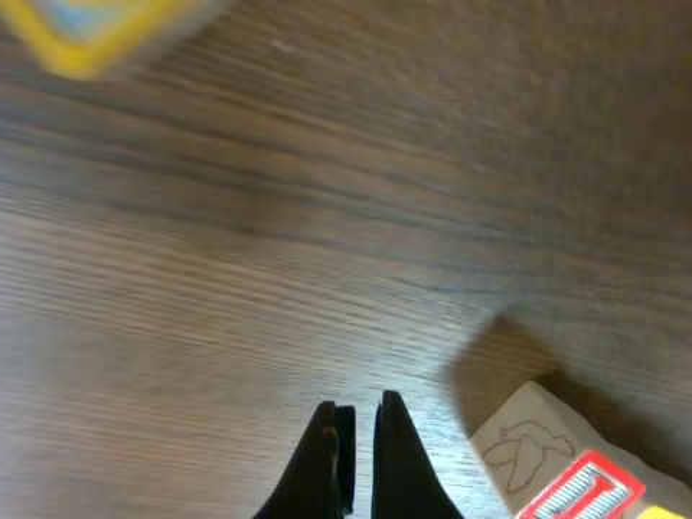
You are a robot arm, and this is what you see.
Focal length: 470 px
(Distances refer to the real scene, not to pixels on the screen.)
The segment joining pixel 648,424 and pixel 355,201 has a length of 13.5 centimetres.
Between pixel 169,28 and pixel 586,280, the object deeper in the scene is pixel 586,280.
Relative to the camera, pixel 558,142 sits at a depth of 12.1 centimetres.
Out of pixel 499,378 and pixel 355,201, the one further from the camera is pixel 499,378.
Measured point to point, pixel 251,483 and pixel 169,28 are 12.7 centimetres apart.
